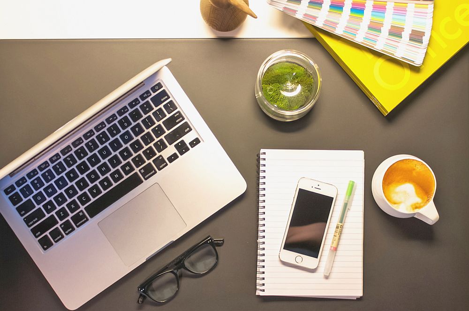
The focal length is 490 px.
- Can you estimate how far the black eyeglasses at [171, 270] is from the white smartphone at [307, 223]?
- about 20.0 centimetres
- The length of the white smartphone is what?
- about 11.9 centimetres
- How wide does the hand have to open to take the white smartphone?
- about 5.4 centimetres
